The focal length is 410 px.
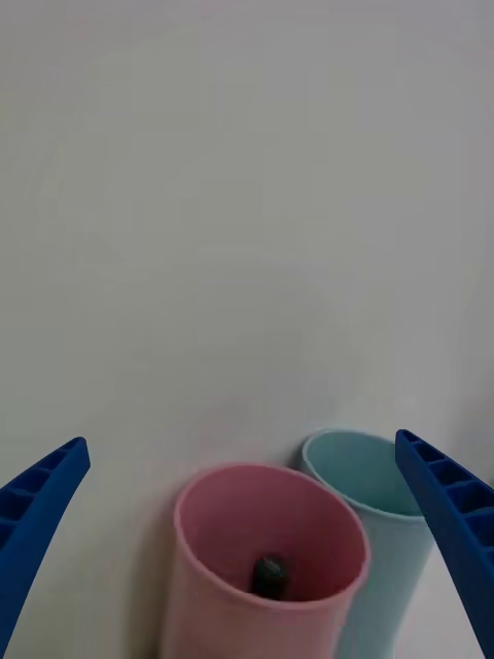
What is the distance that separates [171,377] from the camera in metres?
0.34

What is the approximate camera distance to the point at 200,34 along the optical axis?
0.28 m

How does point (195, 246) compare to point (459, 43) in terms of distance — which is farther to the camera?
point (459, 43)

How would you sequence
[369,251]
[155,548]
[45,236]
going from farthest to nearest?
[369,251]
[155,548]
[45,236]

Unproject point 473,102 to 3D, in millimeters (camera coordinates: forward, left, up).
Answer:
(526, -300, 301)

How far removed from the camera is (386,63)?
40.5 centimetres

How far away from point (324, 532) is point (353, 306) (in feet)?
0.81

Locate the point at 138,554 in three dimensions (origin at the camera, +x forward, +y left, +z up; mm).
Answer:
(370, 99, -205)

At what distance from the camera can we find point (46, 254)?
0.25 m

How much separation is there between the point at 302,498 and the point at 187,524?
120 mm

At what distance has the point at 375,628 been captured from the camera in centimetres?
41.3

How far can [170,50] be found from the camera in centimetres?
26.5

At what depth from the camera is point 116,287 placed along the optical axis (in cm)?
28.7

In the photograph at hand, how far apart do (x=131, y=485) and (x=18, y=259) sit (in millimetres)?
204

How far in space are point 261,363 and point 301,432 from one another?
0.13 meters

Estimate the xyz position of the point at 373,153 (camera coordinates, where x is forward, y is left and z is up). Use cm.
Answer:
(42.8, -13.6, 18.9)

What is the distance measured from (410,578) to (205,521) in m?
0.22

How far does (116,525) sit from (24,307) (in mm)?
205

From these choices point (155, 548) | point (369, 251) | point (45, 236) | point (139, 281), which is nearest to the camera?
point (45, 236)

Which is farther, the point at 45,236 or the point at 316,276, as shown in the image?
the point at 316,276

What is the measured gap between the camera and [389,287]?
51.5 centimetres

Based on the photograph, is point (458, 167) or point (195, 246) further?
point (458, 167)

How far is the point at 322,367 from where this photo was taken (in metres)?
0.47
